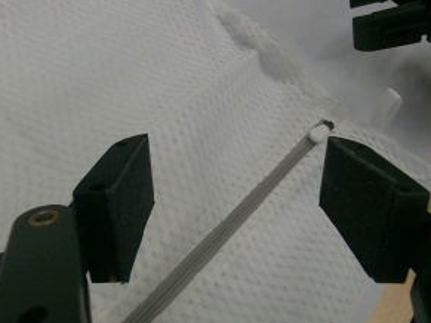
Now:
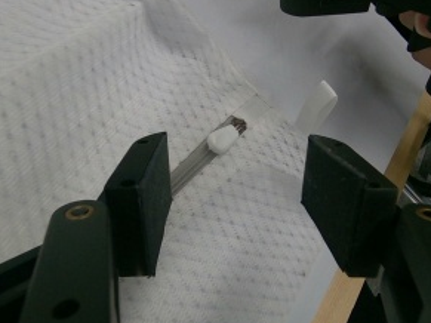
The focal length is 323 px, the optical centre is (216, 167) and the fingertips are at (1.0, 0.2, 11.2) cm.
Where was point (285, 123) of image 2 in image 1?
[362, 123]
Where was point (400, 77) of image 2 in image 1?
out of view
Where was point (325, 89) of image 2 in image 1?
[390, 94]
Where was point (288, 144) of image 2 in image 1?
[366, 136]
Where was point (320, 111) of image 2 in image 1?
[389, 110]
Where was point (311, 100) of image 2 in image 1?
[381, 103]
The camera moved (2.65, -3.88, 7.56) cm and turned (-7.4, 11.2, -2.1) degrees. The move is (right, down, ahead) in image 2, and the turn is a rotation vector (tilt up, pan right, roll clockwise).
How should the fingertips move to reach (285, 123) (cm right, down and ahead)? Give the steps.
In image 1: (362, 123)
Lens distortion: small
Without the rotation = (362, 123) rotated by (7.4, -11.2, 2.1) degrees = (296, 88)
Shift in y = 88 - 123 = -35 px
Pixels from centre = 88 - 167 = -79 px
Depth = (focal length * move down - pixels from centre * move ahead) / shift = (323 * (-3.88) - (-79) * 7.56) / (-35) = (-1253.24 - (-597.24)) / (-35) = -656 / (-35) = 18.7 cm
Right of the camera = (x - centre x) * depth / focal length = (285 - 216) * 18.7 / 323 = 4.0 cm
Down from the camera = (y - centre y) * depth / focal length = (123 - 167) * 18.7 / 323 = -2.5 cm
Offset = (right, down, depth) - fingertips = (4.0, -2.5, 18.7) - (1.0, 0.2, 11.2) = (3.0, -2.7, 7.5) cm
Between the fingers? no
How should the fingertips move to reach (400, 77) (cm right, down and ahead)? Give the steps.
In image 1: out of view, so can't triangulate
Depth ~ 27.8 cm
Right of the camera ~ 16.0 cm
Down from the camera ~ -7.8 cm
Offset = (right, down, depth) - fingertips = (16.0, -7.8, 27.8) - (1.0, 0.2, 11.2) = (15.0, -8.0, 16.6) cm
Between the fingers? no
